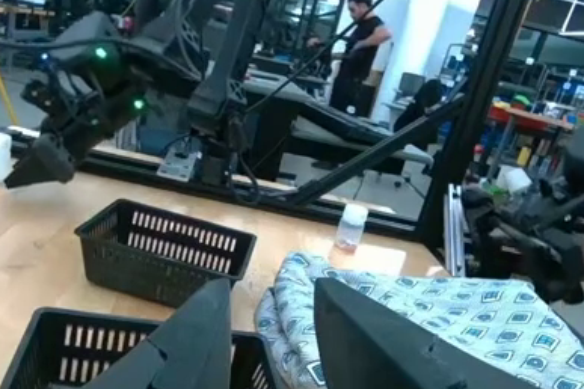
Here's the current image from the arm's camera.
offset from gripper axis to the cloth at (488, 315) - Right by 0.242 m, down by 0.205 m.
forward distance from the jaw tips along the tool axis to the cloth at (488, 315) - 0.314 m.
